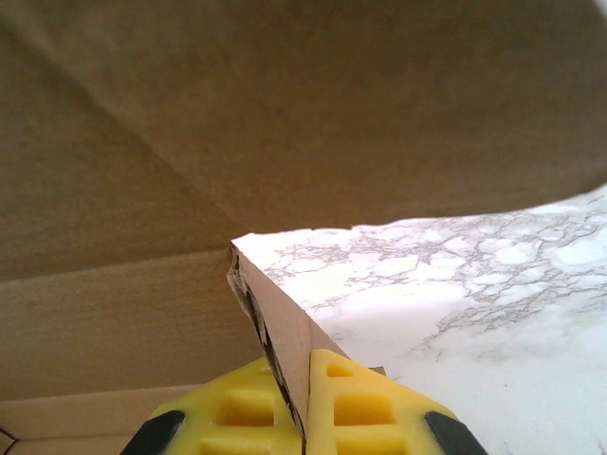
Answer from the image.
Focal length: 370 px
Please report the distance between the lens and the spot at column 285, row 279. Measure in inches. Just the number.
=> 13.8
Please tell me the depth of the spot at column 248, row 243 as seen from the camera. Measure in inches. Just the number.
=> 16.7
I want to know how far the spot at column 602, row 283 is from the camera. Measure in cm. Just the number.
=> 25.1
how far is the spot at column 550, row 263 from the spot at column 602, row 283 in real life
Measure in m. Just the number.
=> 0.035
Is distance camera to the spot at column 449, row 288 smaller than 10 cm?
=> no
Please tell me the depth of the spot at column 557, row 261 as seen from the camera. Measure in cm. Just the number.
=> 27.8
